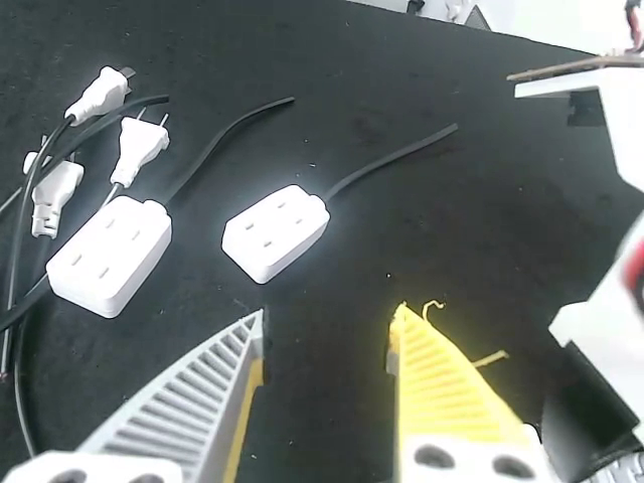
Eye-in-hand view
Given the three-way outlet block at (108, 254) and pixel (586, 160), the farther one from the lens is pixel (586, 160).
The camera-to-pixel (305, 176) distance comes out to 26.6 centimetres.
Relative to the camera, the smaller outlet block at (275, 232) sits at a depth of 21.2 centimetres.
